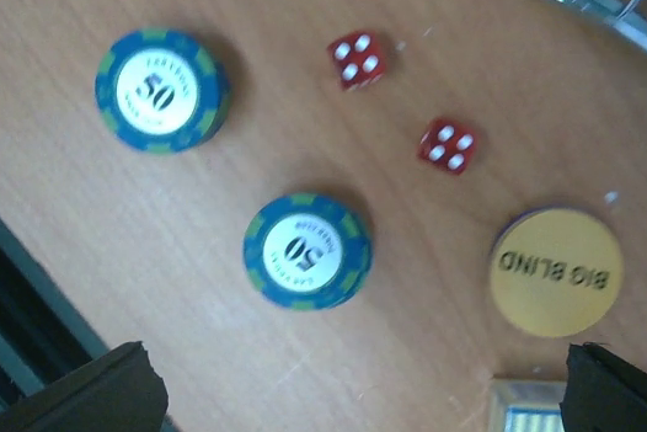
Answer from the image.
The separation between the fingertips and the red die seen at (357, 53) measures 9.9 cm.
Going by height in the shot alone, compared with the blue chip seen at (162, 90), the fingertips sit lower.
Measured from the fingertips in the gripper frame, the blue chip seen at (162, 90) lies 6.4 cm to the left, 3.6 cm up and 8.0 cm forward.
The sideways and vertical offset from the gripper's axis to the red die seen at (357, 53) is 0.2 cm to the left and 4.6 cm up.
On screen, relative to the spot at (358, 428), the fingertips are higher.
